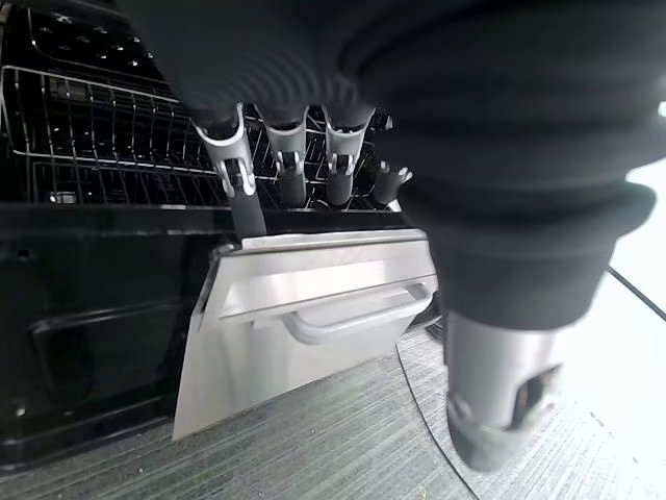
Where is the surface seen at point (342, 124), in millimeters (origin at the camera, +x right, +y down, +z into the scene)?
(1, -59, 134)

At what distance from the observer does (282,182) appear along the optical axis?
0.556 feet

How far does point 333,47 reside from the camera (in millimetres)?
59

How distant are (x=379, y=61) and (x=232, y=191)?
9.6cm

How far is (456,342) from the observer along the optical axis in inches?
2.90

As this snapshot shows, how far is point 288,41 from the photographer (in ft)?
0.197

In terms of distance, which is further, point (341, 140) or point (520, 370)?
point (341, 140)

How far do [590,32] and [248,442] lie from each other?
688 millimetres

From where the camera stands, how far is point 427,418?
81.4 centimetres

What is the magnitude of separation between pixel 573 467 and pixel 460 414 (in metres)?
1.135

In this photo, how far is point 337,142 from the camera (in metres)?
0.147

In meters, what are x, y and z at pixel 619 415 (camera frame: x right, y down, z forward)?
(1.000, 0.525, 1.156)

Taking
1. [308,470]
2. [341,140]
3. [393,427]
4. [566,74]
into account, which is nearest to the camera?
[566,74]

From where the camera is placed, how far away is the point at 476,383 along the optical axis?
0.242ft

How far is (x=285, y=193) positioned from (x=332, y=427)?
63.7 centimetres

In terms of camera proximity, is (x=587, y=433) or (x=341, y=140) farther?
(x=587, y=433)

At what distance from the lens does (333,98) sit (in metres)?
0.072

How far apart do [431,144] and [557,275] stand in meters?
0.031

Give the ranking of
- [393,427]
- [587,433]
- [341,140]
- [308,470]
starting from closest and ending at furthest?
[341,140] → [308,470] → [393,427] → [587,433]

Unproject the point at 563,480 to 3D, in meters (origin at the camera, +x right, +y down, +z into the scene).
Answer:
(0.580, 0.551, 0.839)

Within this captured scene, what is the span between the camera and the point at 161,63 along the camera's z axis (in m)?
0.071

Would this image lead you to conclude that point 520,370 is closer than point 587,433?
Yes

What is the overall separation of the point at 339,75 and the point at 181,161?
429mm
